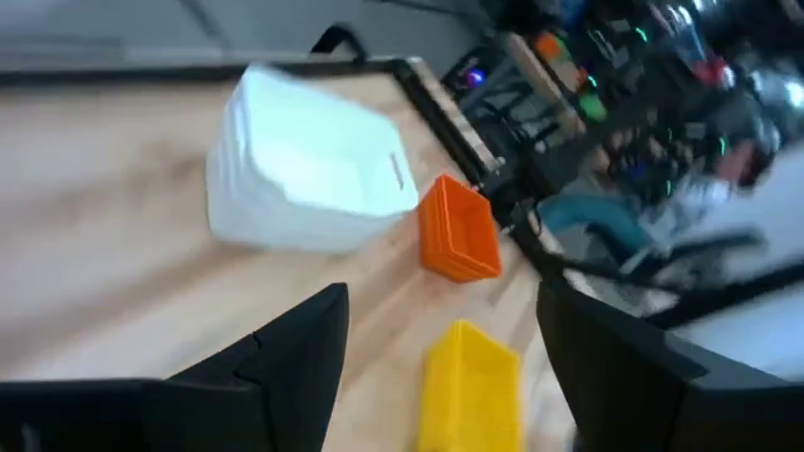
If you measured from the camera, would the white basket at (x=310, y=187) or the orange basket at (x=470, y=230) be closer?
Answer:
The white basket sits closer.
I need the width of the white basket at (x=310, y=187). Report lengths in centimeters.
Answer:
About 20.7cm across.
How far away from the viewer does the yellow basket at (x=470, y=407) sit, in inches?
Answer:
That's 20.7in.
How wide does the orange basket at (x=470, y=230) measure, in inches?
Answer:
I'd estimate 4.9in.
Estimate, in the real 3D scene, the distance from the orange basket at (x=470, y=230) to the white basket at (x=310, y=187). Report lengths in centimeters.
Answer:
My estimate is 35.6cm.
